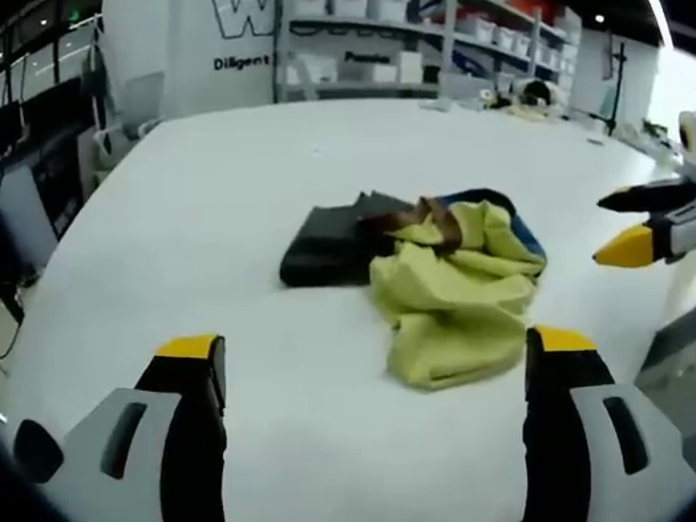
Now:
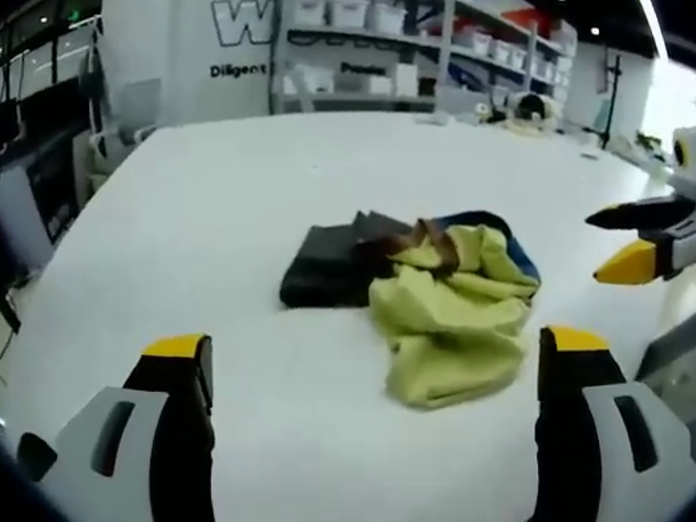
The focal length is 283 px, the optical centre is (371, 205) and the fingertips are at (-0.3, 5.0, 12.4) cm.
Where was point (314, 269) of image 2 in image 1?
[314, 248]
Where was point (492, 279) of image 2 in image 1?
[495, 256]
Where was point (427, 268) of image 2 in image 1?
[429, 245]
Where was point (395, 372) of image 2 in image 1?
[395, 352]
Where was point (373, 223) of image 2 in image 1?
[376, 203]
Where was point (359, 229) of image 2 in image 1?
[361, 208]
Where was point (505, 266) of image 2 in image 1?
[509, 243]
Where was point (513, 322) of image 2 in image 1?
[518, 299]
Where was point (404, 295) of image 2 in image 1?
[406, 273]
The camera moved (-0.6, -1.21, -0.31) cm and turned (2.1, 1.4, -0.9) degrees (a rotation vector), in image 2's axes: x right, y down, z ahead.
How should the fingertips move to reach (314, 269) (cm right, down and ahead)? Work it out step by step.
Same point in image 1: (314, 248)
Lens distortion: too large to triangulate
Depth ≈ 25.9 cm
Right of the camera ≈ -5.4 cm
Down from the camera ≈ 6.1 cm
Offset = (right, down, depth) - fingertips = (-5.4, 6.1, 25.9) - (-0.3, 5.0, 12.4) = (-5.1, 1.1, 13.5) cm
Would the fingertips close on that exact spot? no
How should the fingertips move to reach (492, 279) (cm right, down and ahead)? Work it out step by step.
Same point in image 1: (495, 256)
Lens distortion: too large to triangulate
Depth ≈ 25.2 cm
Right of the camera ≈ 11.8 cm
Down from the camera ≈ 7.3 cm
Offset = (right, down, depth) - fingertips = (11.8, 7.3, 25.2) - (-0.3, 5.0, 12.4) = (12.1, 2.3, 12.8) cm
Would the fingertips close on that exact spot? no
